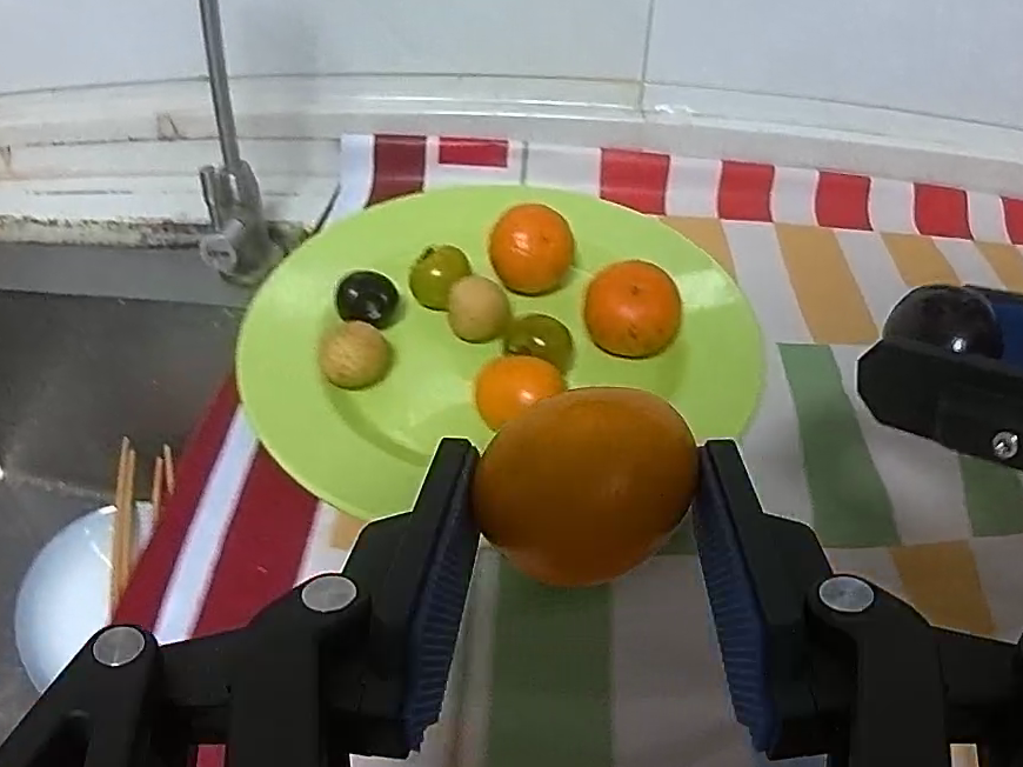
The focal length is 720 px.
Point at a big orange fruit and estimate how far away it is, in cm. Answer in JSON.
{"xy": [586, 485], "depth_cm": 10.3}
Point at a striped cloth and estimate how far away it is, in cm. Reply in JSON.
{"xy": [841, 511], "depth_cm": 25.0}
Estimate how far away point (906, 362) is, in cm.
13.5
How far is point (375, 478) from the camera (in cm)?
23.3
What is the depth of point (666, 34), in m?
0.40
